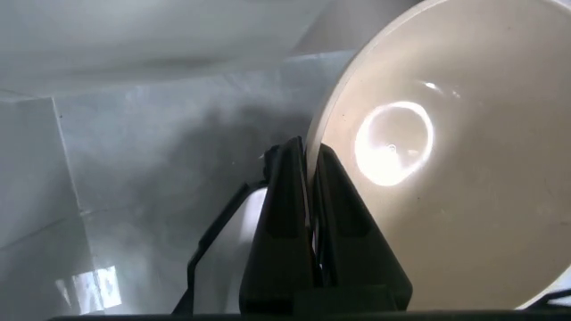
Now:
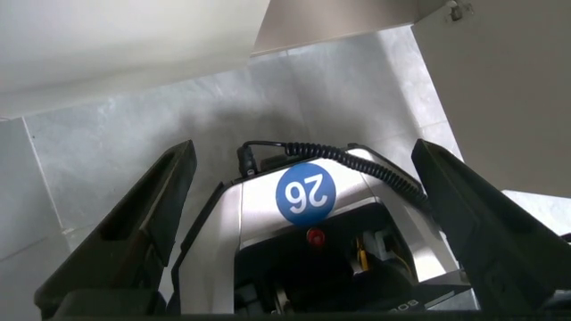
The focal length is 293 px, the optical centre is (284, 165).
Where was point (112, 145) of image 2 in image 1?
[136, 132]
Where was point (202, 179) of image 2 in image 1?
[221, 174]
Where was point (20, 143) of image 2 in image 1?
[47, 122]
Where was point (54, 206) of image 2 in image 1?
[75, 187]
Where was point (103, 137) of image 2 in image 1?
[128, 124]
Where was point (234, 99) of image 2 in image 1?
[260, 97]
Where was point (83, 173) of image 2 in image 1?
[105, 157]
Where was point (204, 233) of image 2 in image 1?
[224, 232]
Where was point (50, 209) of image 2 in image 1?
[70, 190]
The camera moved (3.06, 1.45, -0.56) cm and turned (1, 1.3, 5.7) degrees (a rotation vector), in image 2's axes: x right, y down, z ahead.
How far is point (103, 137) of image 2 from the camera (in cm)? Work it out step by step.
Match in image 1: (128, 124)
Lens distortion: small
Without the rotation = (128, 124) rotated by (-1, -1.3, -5.7) degrees = (117, 145)
Shift in x = 117 - 103 = 14 px
Pixels from centre = 117 - 284 = -167 px
Depth = (focal length * move right - pixels from centre * move ahead) / shift = (293 * 3.06 - (-167) * (-0.56)) / 14 = (896.58 - 93.52) / 14 = 803.06 / 14 = 57.4 cm
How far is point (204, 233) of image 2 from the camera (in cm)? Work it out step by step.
Match in image 1: (224, 232)
Lens distortion: small
Without the rotation = (224, 232) rotated by (-1, -1.3, -5.7) degrees = (224, 244)
Shift in x = 224 - 204 = 20 px
Pixels from centre = 224 - 284 = -60 px
Depth = (focal length * move right - pixels from centre * move ahead) / shift = (293 * 3.06 - (-60) * (-0.56)) / 20 = (896.58 - 33.6) / 20 = 862.98 / 20 = 43.1 cm
